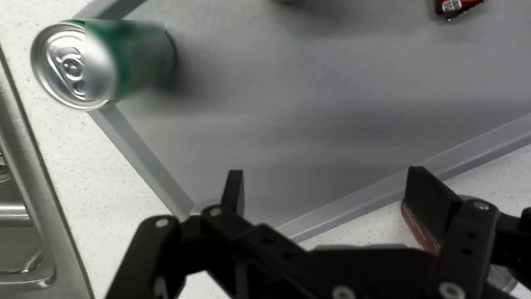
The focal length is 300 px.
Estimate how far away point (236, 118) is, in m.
0.302
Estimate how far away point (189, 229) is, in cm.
11.2
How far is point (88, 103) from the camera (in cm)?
19.5
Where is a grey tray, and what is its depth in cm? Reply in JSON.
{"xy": [336, 91], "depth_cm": 28.5}
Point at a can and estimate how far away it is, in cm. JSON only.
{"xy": [100, 58], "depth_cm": 18.3}
